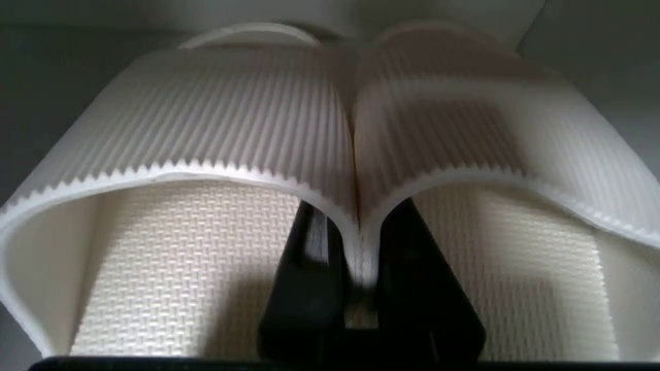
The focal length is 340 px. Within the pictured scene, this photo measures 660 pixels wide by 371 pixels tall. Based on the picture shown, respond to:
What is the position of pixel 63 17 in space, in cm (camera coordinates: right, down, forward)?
(-14.9, -9.4, 18.7)

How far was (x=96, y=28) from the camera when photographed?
193 mm

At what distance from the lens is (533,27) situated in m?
0.17

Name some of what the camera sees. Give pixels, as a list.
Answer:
- white slippers [258, 134]

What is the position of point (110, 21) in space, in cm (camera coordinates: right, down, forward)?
(-12.4, -9.3, 19.0)

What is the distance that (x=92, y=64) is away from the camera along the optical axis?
18.6cm

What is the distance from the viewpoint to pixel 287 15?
0.610 ft

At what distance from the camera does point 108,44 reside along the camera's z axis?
0.19 metres

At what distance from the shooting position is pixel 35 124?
0.542ft

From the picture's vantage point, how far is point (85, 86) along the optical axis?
0.18m

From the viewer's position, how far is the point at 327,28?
0.19 meters
